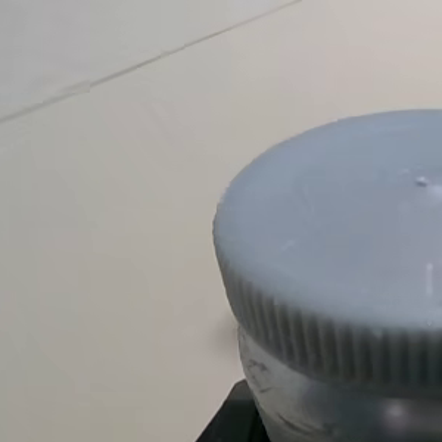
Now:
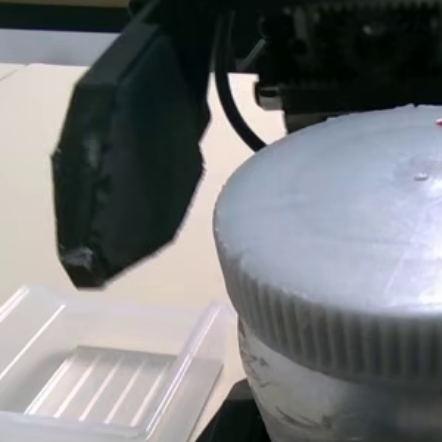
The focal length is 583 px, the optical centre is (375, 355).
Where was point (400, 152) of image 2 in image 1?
moved
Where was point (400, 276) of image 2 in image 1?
moved
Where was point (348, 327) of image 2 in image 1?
moved
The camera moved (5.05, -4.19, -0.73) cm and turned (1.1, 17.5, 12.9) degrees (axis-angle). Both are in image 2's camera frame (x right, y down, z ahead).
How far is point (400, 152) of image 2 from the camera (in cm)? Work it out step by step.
Same point in image 1: it moved, so can't triangulate
Depth by eye ≈ 8.5 cm
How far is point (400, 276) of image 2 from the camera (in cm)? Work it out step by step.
Same point in image 1: it moved, so can't triangulate
Depth by eye ≈ 6.4 cm
